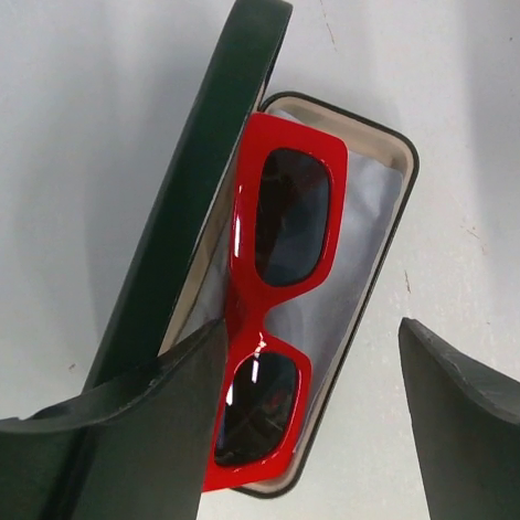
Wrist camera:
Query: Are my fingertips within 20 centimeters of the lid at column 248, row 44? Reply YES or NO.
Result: YES.
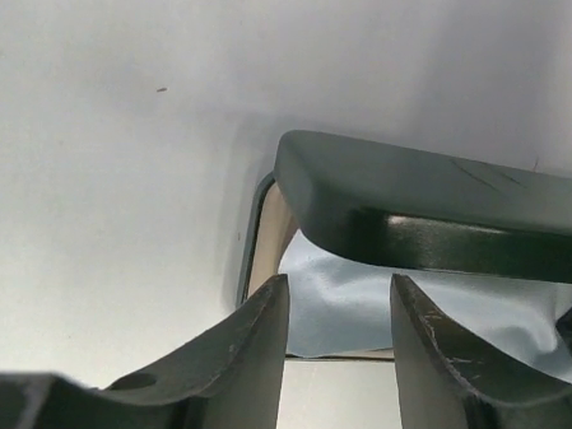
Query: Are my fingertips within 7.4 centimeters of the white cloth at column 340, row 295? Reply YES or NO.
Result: YES.
